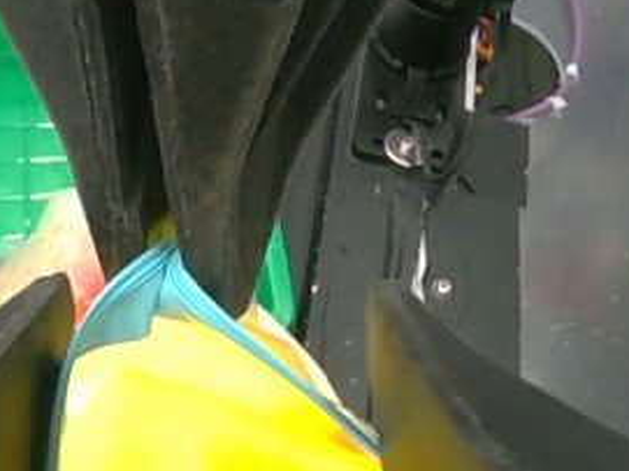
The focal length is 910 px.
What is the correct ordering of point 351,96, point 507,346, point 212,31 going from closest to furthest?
point 212,31 → point 507,346 → point 351,96

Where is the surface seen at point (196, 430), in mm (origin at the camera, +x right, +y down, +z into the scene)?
(-21, 34, 160)

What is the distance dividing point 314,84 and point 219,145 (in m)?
0.019

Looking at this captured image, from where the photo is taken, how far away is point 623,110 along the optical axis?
2.080ft

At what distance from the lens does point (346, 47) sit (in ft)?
0.403

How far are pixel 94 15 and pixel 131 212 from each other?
0.036 meters

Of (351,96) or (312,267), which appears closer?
(312,267)

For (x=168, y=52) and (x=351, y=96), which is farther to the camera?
(x=351, y=96)

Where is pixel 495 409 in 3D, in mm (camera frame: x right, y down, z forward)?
(18, 17, 92)

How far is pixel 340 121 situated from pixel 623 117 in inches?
7.91

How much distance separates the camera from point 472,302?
535 millimetres

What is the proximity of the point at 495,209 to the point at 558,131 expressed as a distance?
0.086m

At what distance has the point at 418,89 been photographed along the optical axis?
601mm

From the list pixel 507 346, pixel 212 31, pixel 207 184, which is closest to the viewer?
pixel 212 31

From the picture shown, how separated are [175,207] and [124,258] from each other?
0.055ft

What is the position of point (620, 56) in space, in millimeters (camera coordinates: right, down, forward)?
(220, -129, 661)

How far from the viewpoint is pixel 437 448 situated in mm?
90

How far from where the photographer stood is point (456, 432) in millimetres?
86

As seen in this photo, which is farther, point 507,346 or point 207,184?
point 507,346

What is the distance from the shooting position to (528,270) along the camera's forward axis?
1.816ft

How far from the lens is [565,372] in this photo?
1.717ft

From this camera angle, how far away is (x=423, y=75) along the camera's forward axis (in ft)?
1.974

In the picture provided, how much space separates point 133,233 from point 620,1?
0.644 metres
